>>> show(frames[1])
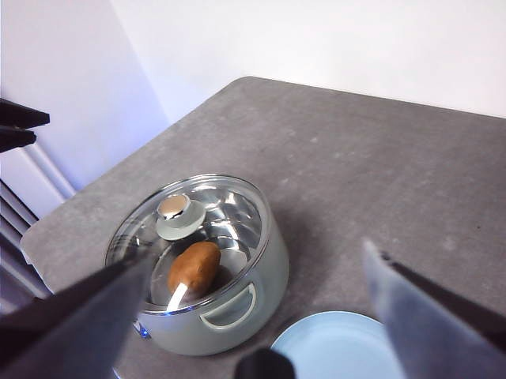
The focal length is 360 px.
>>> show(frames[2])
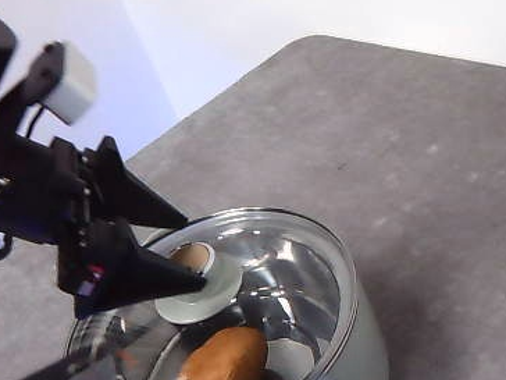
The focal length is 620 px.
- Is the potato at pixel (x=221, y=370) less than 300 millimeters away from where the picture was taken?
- No.
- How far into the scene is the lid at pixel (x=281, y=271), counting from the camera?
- 576 millimeters.
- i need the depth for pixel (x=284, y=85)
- 1021 millimeters.
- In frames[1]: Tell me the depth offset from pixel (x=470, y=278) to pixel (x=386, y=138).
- 250 millimeters.
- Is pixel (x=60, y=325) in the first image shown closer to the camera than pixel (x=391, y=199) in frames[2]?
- Yes.
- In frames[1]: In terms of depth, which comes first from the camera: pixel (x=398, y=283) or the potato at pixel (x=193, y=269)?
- Pixel (x=398, y=283).
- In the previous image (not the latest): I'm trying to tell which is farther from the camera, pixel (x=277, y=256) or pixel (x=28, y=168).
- Pixel (x=28, y=168).
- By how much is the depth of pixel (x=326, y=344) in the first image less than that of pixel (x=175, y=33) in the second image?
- 1034 millimeters.
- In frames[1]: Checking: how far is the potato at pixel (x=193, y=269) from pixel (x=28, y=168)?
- 1227 millimeters.
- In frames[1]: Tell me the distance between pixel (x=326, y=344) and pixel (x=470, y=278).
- 216 millimeters.
